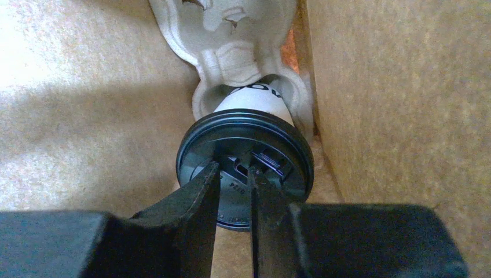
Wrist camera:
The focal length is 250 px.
1. What is the distance between the camera and the black lid at (x=278, y=145)? A rough figure will do. Reply in plain English.
I'd estimate 15 cm.
2. What is the distance between the camera and the takeout coffee at (x=249, y=101)? A rough figure will do. Reply in plain English.
I'd estimate 18 cm.
3. Is the takeout coffee at (x=249, y=101) to your left, gripper-wise?
No
4. Are the gripper and the black lid at (x=278, y=145) aligned to within 5 cm?
Yes
